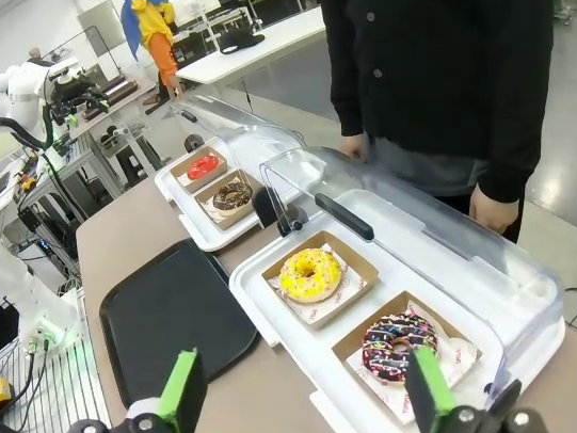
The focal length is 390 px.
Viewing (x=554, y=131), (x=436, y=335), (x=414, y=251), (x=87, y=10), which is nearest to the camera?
(x=414, y=251)

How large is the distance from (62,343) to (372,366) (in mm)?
851

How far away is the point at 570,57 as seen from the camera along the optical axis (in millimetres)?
2472

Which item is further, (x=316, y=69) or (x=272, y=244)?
(x=316, y=69)

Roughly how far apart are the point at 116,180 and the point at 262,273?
207.9cm

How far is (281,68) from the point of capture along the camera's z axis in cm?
417.5

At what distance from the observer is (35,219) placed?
2039 mm

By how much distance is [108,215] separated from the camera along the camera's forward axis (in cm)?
102.6

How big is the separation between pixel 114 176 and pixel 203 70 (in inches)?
37.66

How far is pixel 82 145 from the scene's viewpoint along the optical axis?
212.7cm

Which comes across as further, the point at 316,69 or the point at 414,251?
the point at 316,69

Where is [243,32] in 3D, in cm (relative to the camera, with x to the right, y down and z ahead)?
(-23.8, -98.1, 188.6)

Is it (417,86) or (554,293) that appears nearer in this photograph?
(554,293)

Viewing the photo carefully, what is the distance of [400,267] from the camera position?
1.817 feet

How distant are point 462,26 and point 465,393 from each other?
18.60 inches

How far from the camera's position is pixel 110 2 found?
4.276 metres

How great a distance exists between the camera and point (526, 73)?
0.404 m

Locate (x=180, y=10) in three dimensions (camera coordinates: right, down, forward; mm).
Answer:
(-1144, -2217, 3609)

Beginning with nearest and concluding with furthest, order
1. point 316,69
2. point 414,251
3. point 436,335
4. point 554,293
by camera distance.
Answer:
point 554,293 → point 414,251 → point 436,335 → point 316,69

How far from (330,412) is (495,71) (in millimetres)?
486

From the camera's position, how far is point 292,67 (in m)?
4.073

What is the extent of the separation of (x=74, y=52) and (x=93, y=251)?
497.1 centimetres

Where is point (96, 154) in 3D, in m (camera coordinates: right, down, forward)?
(-1.162, -0.390, 2.123)
